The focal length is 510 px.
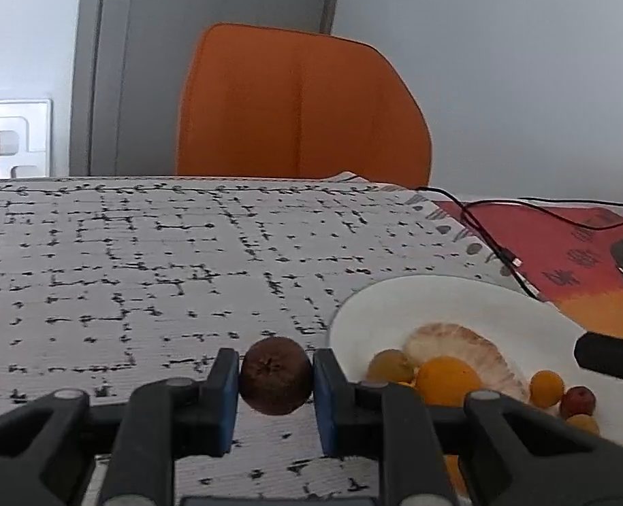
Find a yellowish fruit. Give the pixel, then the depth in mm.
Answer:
(391, 366), 266 mm

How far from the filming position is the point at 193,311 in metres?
0.313

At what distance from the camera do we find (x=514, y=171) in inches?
41.72

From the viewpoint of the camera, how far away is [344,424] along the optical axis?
0.098 meters

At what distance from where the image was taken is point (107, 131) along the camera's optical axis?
61.56 inches

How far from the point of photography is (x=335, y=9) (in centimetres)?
167.9

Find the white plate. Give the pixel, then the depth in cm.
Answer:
(502,311), 33.9 cm

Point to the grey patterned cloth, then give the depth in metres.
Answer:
(11, 277), 0.299 metres

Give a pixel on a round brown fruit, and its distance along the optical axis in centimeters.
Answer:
(275, 375), 13.1 centimeters

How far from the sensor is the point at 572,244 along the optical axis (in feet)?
1.976

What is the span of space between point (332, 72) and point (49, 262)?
2.143ft

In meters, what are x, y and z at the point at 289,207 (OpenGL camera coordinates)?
(-0.021, 0.043, -0.484)

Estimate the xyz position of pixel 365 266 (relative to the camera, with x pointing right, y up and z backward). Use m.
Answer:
(0.044, -0.011, -0.417)

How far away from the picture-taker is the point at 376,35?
1483 millimetres

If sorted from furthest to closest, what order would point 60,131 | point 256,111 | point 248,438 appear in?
point 60,131
point 256,111
point 248,438

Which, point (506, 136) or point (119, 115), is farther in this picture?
point (119, 115)

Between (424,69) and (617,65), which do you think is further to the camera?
(424,69)

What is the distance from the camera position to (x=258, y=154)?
0.770 m

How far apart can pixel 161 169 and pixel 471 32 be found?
1130mm

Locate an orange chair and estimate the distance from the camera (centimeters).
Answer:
(301, 107), 83.4 centimeters

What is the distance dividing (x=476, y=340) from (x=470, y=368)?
0.049 meters

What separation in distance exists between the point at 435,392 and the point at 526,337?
118 mm
